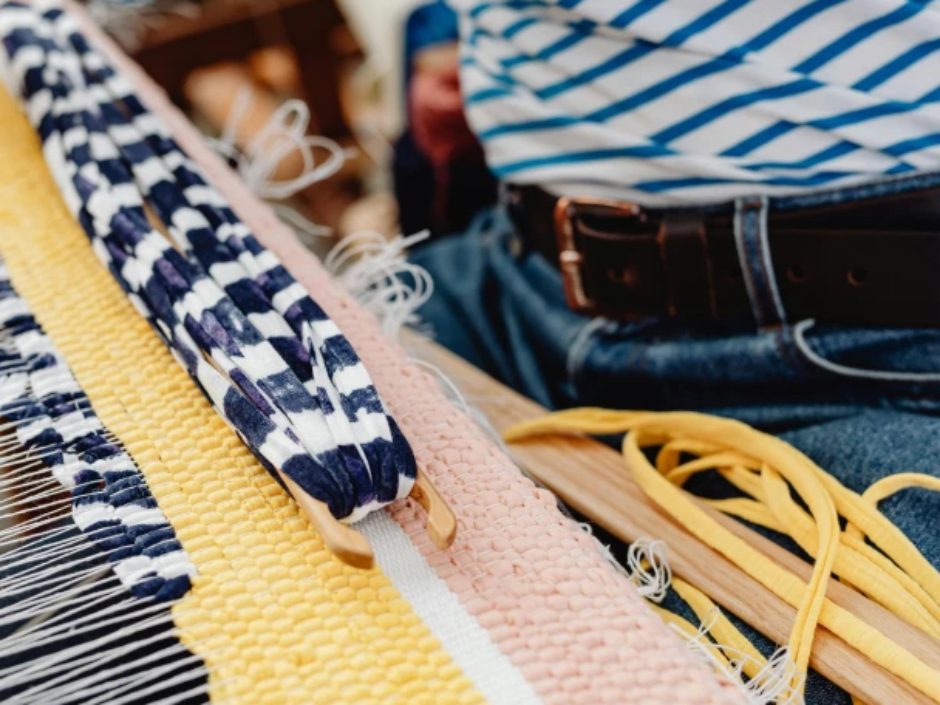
> Along its longest axis, how long is the belt loop at 758,262? Roughly is fine.
approx. 2 inches
> Is the frayed thread end at 382,277's width bigger than 3.2 inches? (yes/no)
no
> Could a parallel gripper set to 1 inch close around the belt loop at 758,262? (yes/no)
yes
> Could you tell me whether the belt buckle at 574,246 would fit into a gap 0.7 inches wide? (yes/no)
no
> camera to the belt buckle at 574,246 distance pls
Roughly is fine.
approx. 22 inches
